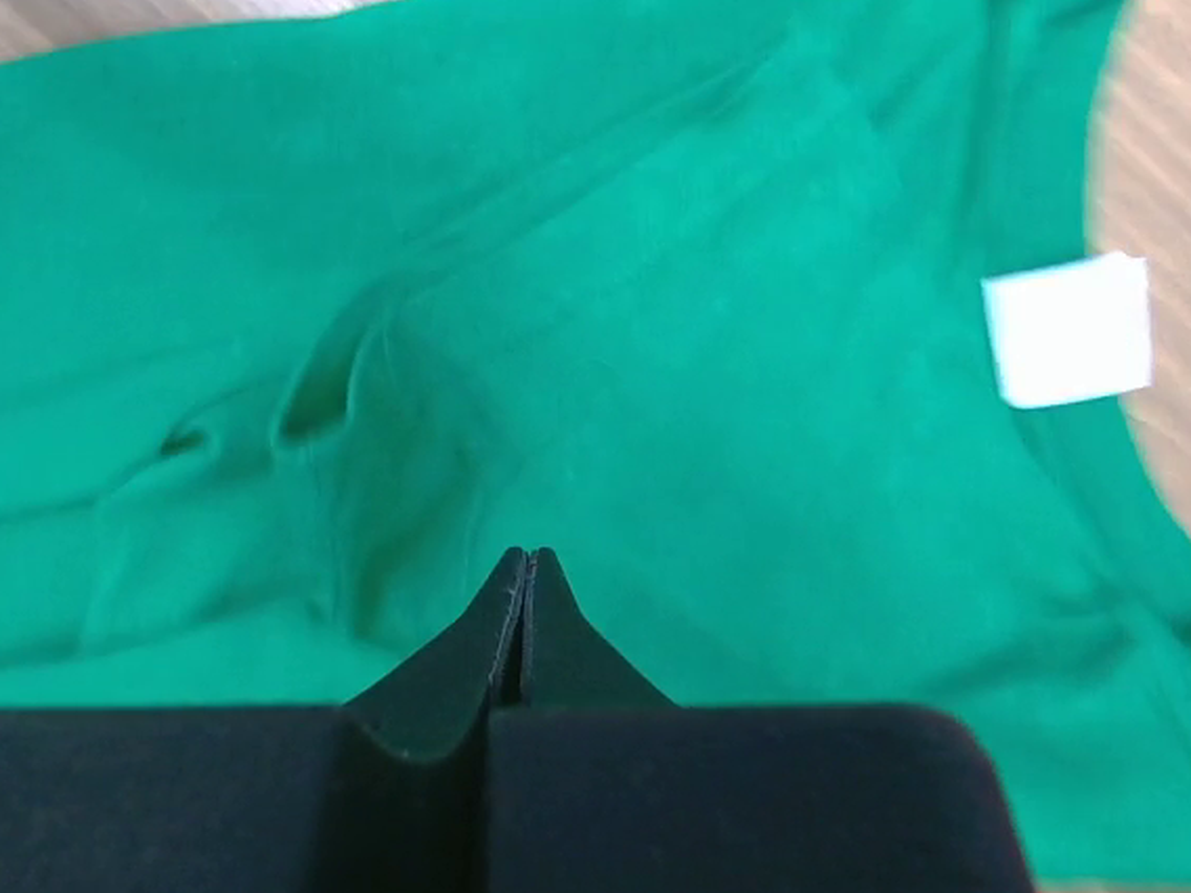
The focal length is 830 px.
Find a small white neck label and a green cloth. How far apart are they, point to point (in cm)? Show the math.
Small white neck label: pixel (1070, 328), depth ~ 19.3 cm
Green cloth: pixel (590, 256), depth ~ 19.4 cm
Offset across the image ~ 11.5 cm
Depth offset = 19.4 - 19.3 = 0.1 cm
Total distance = sqrt(offset across the image**2 + depth offset**2) = sqrt(11.5**2 + 0.1**2) = 11.5 cm
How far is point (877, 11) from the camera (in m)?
0.19
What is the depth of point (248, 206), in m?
0.20
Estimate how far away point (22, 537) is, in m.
0.21
